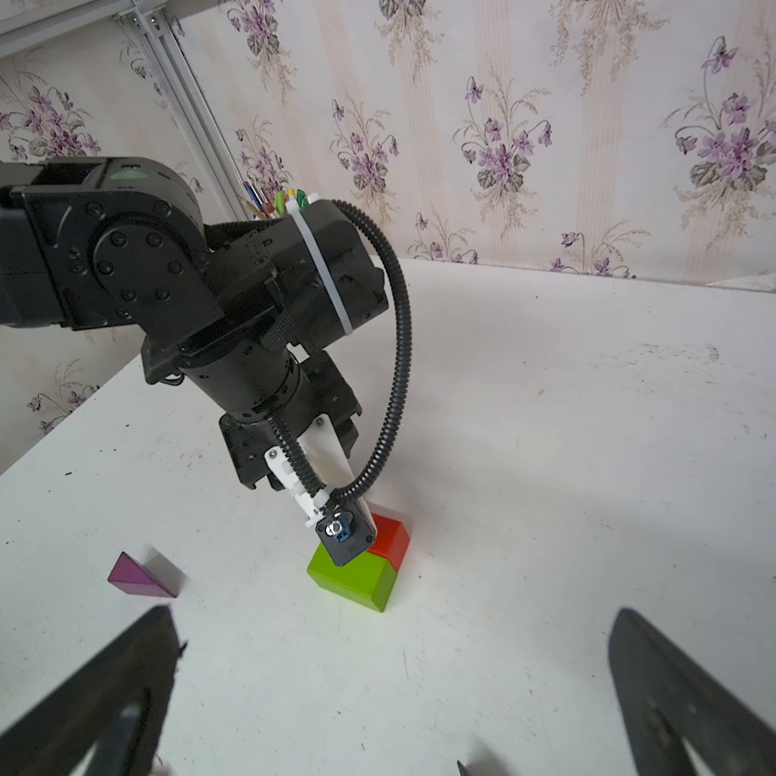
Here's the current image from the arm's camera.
The off-center distance of the green brick from the gripper centerline is 1.6 cm to the left.
The forward distance from the fingertips along the tool axis to the green brick is 16.8 cm.
